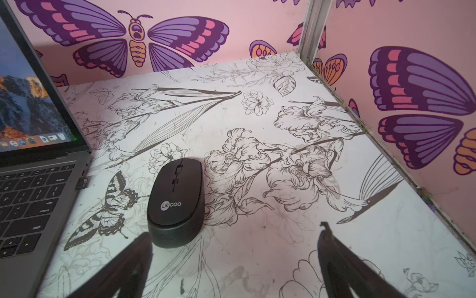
how far r the fingers from the black wireless mouse 9.5cm
